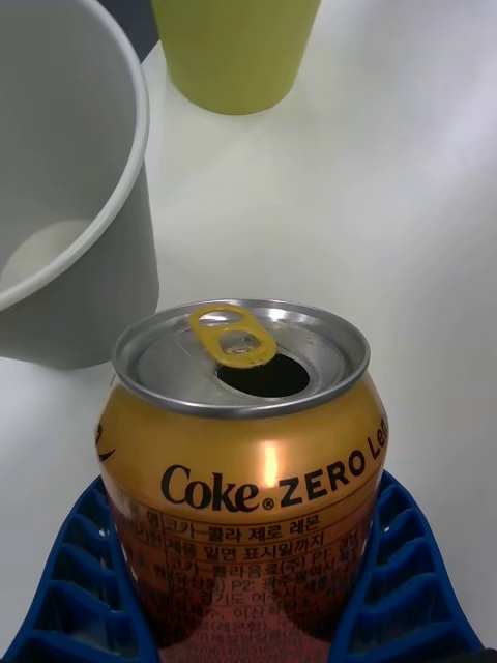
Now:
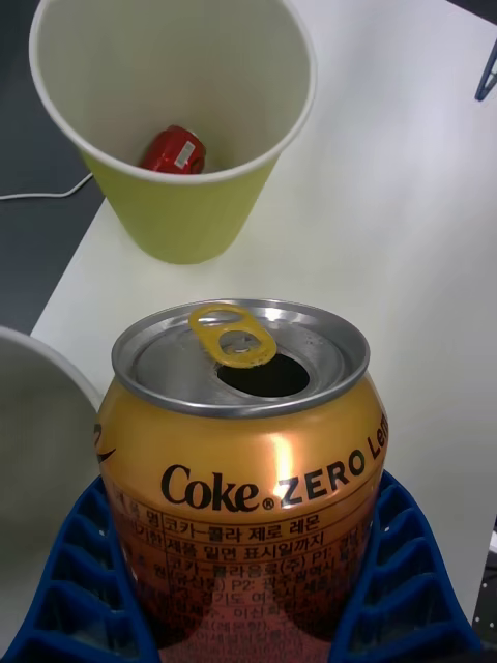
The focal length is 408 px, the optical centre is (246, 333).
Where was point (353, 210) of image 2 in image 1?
[416, 77]
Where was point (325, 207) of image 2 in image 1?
[385, 72]
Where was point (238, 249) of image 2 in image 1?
[287, 103]
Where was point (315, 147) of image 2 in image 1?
[376, 15]
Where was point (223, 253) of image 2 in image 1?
[270, 106]
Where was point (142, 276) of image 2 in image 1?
[183, 120]
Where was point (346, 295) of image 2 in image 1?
[405, 158]
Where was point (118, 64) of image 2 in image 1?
out of view
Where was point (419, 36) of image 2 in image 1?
out of view
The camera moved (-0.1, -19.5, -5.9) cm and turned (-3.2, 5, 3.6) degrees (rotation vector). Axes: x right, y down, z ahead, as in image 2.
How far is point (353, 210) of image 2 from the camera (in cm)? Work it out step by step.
Match in image 1: (416, 77)
Lens distortion: small
Without the rotation = (416, 77) rotated by (3.2, -5, -3.6) degrees = (364, 43)
Disparity in y = 43 - 210 = -167 px
Pixels from centre = 43 - 333 = -290 px
Depth = (focal length * move down - pixels from centre * move ahead) / disparity = (408 * (-19.5) - (-290) * (-5.9)) / (-167) = (-7956 - 1711) / (-167) = -9667 / (-167) = 57.9 cm
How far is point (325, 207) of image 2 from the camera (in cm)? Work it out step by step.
Match in image 1: (385, 72)
Lens distortion: small
Without the rotation = (385, 72) rotated by (3.2, -5, -3.6) degrees = (333, 38)
Disparity in y = 38 - 207 = -169 px
Pixels from centre = 38 - 333 = -295 px
Depth = (focal length * move down - pixels from centre * move ahead) / disparity = (408 * (-19.5) - (-295) * (-5.9)) / (-169) = (-7956 - 1740.5) / (-169) = -9696.5 / (-169) = 57.4 cm
